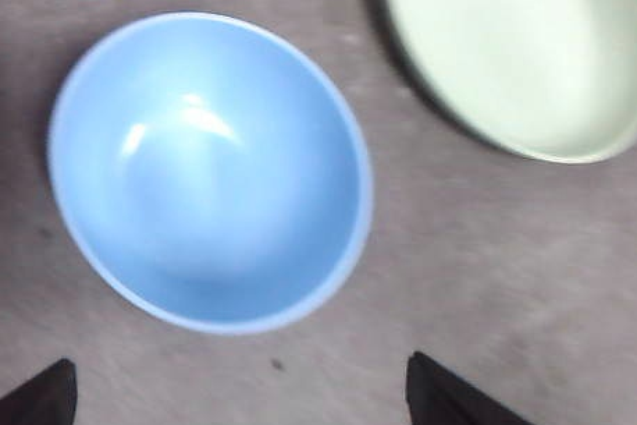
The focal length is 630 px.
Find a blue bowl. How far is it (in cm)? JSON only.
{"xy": [210, 162], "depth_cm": 31.2}
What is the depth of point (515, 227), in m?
0.373
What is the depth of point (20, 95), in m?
0.298
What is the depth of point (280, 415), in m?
0.300
